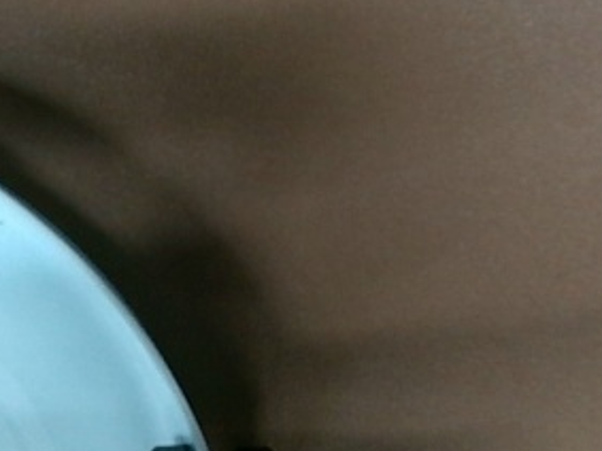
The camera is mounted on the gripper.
**In this picture, how far from the camera is pixel (400, 358), in centimetres? Just the number.**
15.4

**Not the pixel distance, the real one: how far is pixel (522, 1) from pixel (137, 305), in centimetres? Just the number.**
8.6

**How much distance separates the camera from pixel (301, 279), in centimetres? Just the number.**
15.0

**How far away does pixel (594, 130) sit from the point where this was shot, in centimetres? Just the number.**
14.0

